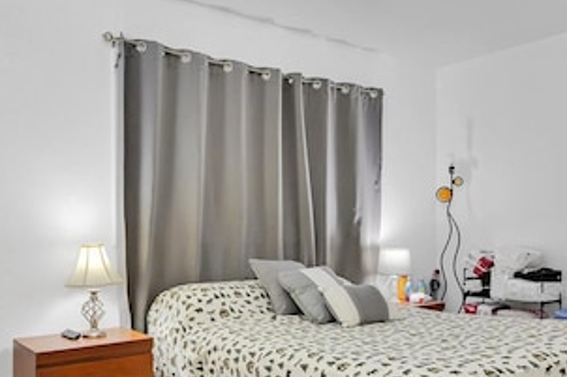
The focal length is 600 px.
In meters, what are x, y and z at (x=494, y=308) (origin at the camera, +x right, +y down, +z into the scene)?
(1.58, 0.91, 4.44)

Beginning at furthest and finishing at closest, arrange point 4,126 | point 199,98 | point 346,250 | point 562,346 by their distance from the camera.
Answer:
point 346,250
point 199,98
point 4,126
point 562,346

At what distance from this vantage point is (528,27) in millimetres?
4313

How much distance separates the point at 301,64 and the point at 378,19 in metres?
0.61

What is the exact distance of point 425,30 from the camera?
439cm

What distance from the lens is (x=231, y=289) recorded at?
11.1ft

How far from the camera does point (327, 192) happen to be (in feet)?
14.5

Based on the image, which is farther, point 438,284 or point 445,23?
point 438,284

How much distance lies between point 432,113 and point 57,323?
3548 millimetres

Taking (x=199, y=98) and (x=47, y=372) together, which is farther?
(x=199, y=98)

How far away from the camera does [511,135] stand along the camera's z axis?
4737mm

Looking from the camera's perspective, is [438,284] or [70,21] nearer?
[70,21]

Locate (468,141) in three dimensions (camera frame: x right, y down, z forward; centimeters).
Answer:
(152, -37, 502)

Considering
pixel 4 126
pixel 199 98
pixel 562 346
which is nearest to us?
pixel 562 346

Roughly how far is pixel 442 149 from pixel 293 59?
165cm

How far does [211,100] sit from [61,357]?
186 centimetres

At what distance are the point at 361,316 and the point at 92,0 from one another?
229 cm

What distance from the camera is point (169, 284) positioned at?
3.55m

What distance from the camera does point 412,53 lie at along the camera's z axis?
16.2 feet

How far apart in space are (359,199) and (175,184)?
159 centimetres

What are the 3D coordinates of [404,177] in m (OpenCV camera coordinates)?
(1.00, -0.08, 5.01)

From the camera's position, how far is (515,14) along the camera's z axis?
13.3ft

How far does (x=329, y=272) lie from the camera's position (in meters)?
3.48
